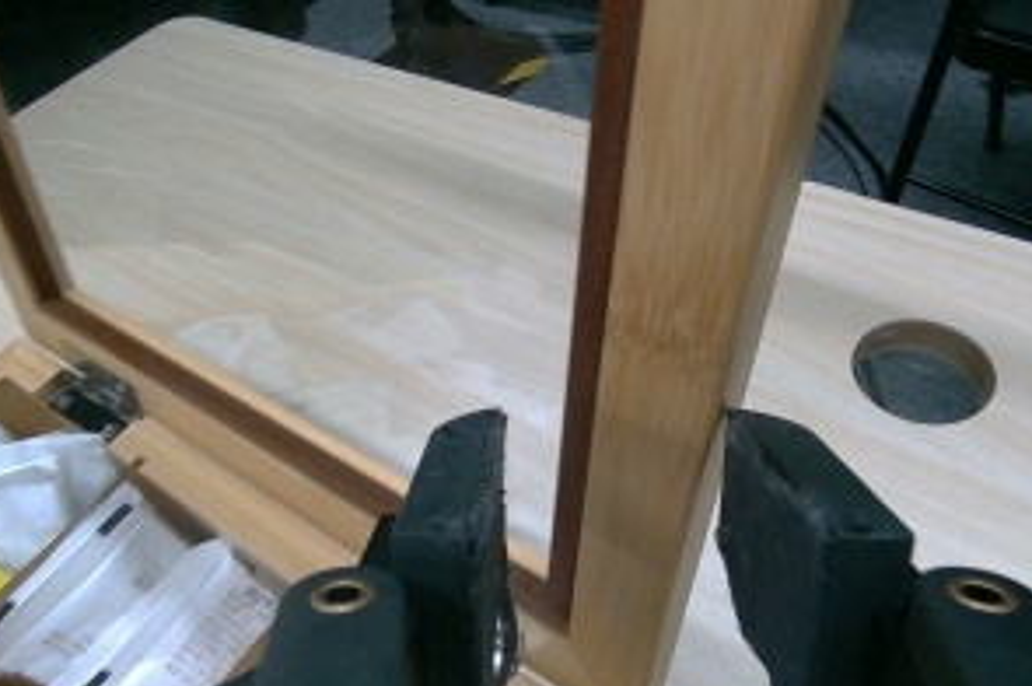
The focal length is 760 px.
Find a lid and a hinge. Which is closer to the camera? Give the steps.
Lid: at (627, 334), depth ~ 10.3 cm
Hinge: at (92, 397), depth ~ 22.7 cm
Comparison: 10.3 < 22.7
Answer: lid
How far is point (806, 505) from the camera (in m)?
0.07
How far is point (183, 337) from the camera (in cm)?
34.3
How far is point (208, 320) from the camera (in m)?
0.35
